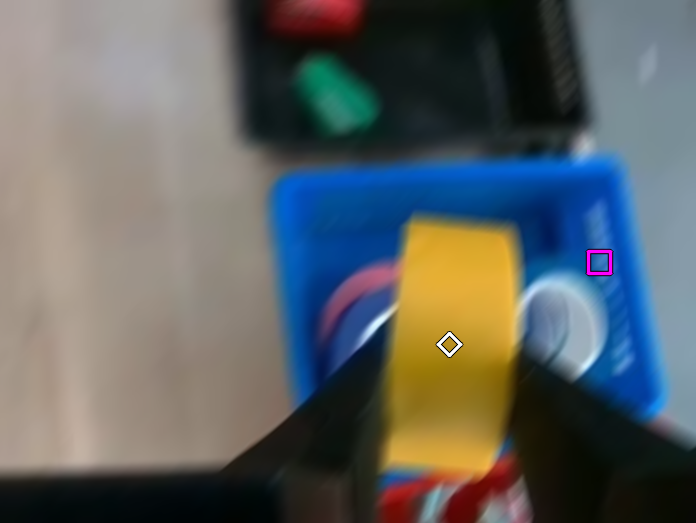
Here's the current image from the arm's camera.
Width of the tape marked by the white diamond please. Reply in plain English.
0.023 m, roughly.

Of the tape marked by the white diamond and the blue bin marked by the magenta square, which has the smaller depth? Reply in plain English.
It looks like the tape is nearer.

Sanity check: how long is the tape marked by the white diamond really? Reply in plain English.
It measures roughly 0.052 m.

